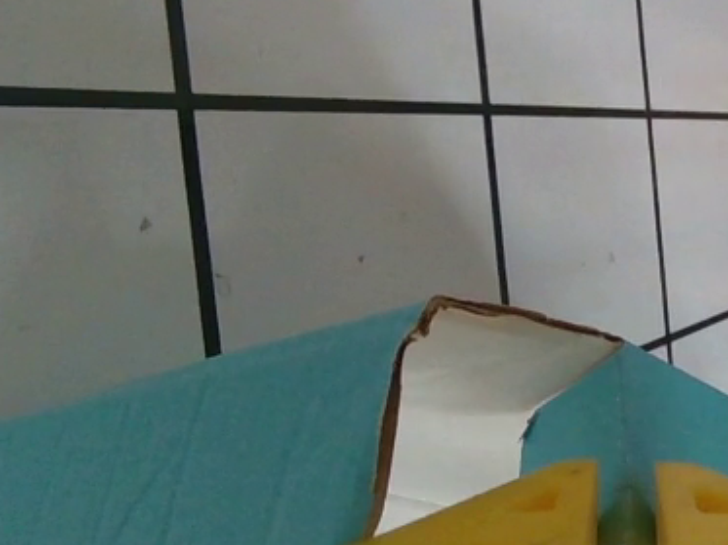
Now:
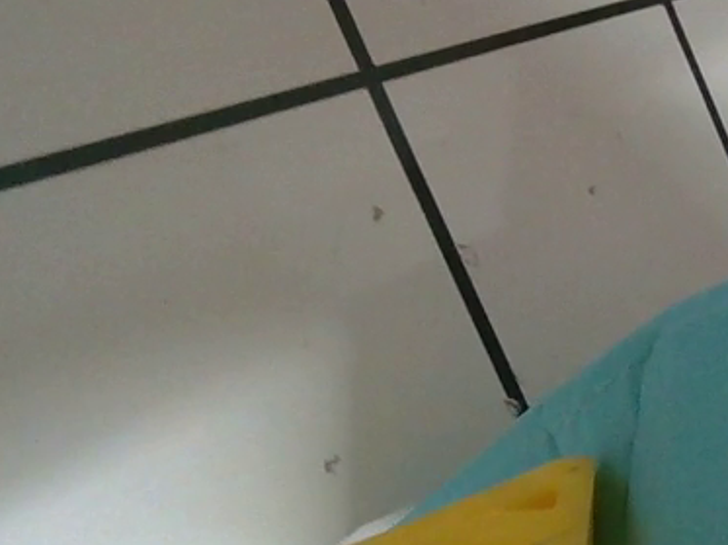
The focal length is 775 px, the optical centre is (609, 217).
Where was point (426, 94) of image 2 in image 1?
[232, 133]
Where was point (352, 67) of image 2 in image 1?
[169, 87]
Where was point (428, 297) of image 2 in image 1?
[167, 314]
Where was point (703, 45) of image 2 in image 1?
[508, 163]
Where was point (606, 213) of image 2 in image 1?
[367, 283]
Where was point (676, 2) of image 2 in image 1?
[494, 118]
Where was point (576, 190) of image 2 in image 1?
[346, 255]
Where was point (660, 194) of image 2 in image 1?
[424, 279]
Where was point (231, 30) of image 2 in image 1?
[60, 21]
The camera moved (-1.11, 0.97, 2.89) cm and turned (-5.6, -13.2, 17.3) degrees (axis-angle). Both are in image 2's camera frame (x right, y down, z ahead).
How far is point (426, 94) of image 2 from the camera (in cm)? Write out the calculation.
In image 1: (232, 133)
Lens distortion: small
Without the rotation = (232, 133) rotated by (5.6, 13.2, -17.3) degrees = (411, 149)
Parallax in y = 149 − 94 = 55 px
Pixels from centre = 149 − 217 = -68 px
Depth = (focal length × move down − pixels from centre × move ahead) / parallax = (775 × 0.97 − (-68) × 2.89) / 55 = (751.75 − (-196.52)) / 55 = 948.27 / 55 = 17.2 cm
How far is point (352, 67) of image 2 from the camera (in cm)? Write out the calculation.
In image 1: (169, 87)
Lens distortion: small
Without the rotation = (169, 87) rotated by (5.6, 13.2, -17.3) degrees = (348, 126)
Parallax in y = 126 − 67 = 59 px
Pixels from centre = 126 − 217 = -91 px
Depth = (focal length × move down − pixels from centre × move ahead) / parallax = (775 × 0.97 − (-91) × 2.89) / 59 = (751.75 − (-262.99)) / 59 = 1014.74 / 59 = 17.2 cm
